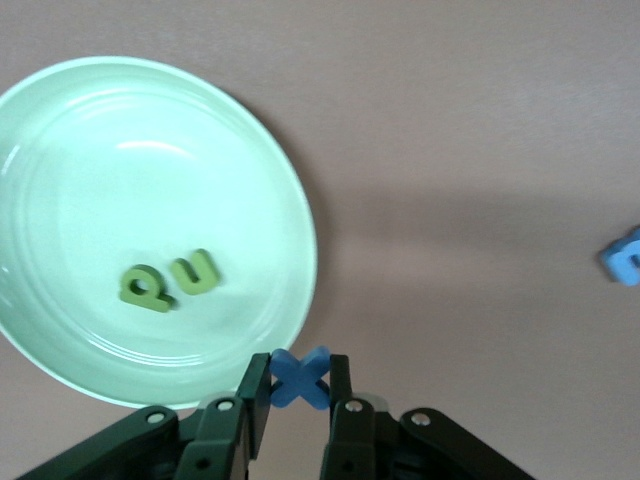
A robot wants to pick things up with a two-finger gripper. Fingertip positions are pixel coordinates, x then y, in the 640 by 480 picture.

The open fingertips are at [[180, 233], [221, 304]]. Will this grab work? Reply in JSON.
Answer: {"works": true}

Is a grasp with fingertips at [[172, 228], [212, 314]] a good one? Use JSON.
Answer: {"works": true}

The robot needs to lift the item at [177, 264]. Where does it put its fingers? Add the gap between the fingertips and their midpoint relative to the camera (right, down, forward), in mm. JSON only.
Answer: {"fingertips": [[172, 245], [224, 295]], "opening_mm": 43, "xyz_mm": [-75, 16, 233]}

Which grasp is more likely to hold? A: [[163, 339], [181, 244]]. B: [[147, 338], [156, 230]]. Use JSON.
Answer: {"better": "B", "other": "blocked"}

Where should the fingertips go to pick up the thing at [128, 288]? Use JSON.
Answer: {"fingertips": [[144, 319], [156, 251]]}

